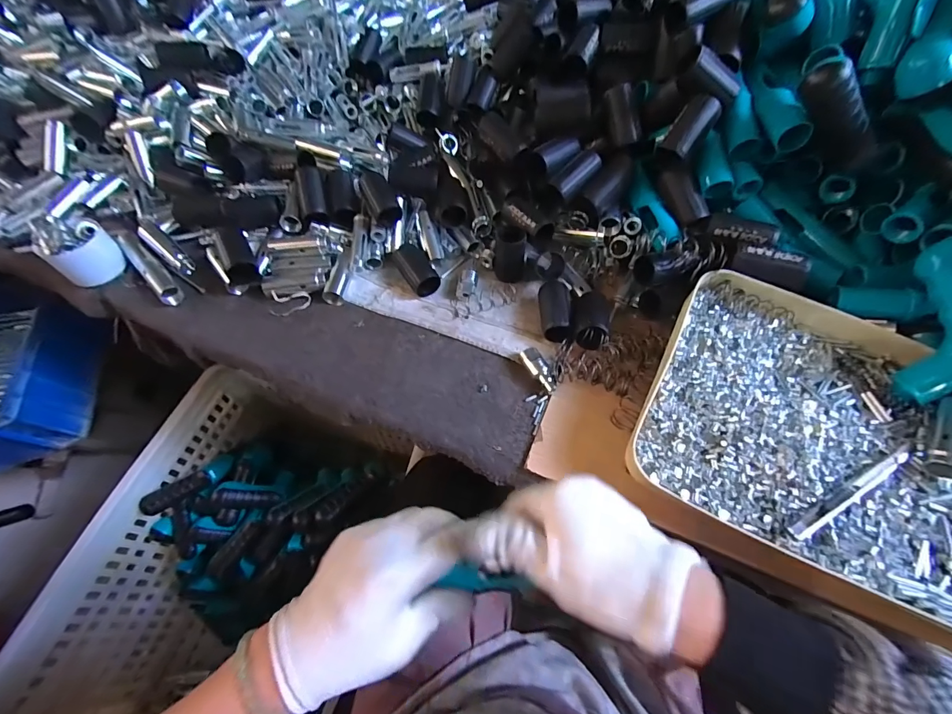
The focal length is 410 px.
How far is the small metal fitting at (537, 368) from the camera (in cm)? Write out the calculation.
Endpoints: (522, 349), (553, 391)
Actual size ≈ 5.3 cm
Size in the image = √((553 − 522)² + (391 − 349)²) = 52 px
Distance from the camera = focal length × actual size ÷ size in the image = 410 × 5.3 ÷ 52 = 41.8 cm
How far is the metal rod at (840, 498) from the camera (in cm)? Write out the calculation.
Endpoints: (792, 537), (909, 448)
Actual size ≈ 11.1 cm
Size in the image = √((909 − 792)² + (537 − 448)²) = 147 px
Distance from the camera = focal length × actual size ÷ size in the image = 410 × 11.1 ÷ 147 = 31.0 cm
